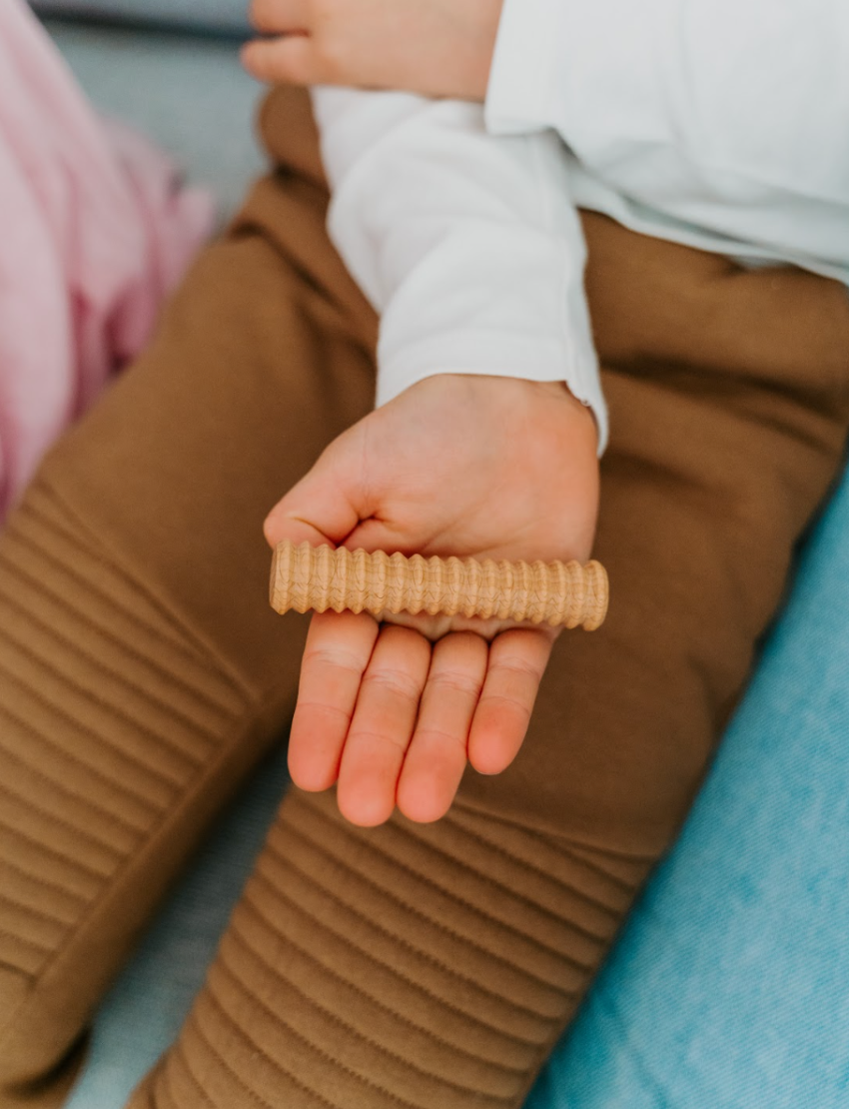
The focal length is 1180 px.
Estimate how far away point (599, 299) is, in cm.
40.2
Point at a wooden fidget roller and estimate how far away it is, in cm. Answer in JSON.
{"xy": [436, 586], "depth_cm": 31.9}
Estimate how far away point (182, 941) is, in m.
0.425
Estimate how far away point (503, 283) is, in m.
0.368
